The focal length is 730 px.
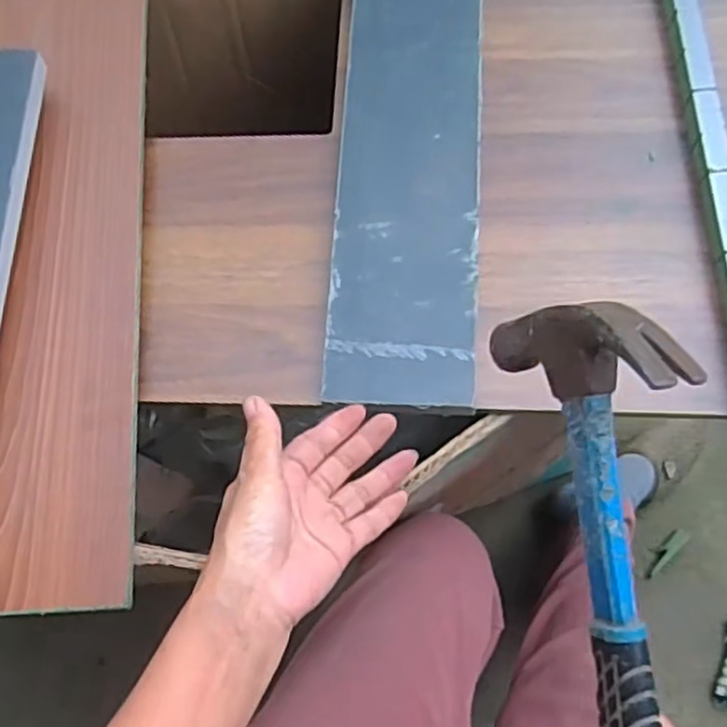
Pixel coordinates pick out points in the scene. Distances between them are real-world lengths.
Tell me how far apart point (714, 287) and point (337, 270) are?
0.782 feet

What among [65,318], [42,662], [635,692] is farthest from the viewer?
[42,662]

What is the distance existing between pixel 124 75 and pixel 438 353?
0.324 metres

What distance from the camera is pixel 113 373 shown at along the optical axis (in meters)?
0.469

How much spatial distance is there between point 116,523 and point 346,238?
0.237 metres

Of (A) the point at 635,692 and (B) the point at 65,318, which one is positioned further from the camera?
(B) the point at 65,318

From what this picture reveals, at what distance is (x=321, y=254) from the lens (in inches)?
20.24

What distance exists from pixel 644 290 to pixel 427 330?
0.146 m

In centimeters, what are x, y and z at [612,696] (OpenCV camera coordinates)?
(10.3, 13.9, 29.4)

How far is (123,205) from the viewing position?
20.36 inches

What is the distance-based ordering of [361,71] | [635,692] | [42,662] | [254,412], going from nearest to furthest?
[635,692] < [254,412] < [361,71] < [42,662]

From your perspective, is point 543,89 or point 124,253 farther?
point 543,89

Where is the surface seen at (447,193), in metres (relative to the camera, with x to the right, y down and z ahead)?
(0.055, -0.111, 0.509)

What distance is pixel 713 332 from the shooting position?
47.3cm

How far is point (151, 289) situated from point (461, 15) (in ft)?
1.000

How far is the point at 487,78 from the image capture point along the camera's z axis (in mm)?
558

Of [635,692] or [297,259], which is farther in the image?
[297,259]

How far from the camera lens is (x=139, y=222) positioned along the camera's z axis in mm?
514

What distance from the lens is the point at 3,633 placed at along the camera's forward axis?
0.890 m

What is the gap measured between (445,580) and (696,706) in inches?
24.50

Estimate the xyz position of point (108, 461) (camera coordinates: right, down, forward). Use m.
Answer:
(-0.161, 0.063, 0.447)

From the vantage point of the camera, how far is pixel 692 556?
37.67 inches

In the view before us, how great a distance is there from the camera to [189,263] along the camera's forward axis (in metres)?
0.525
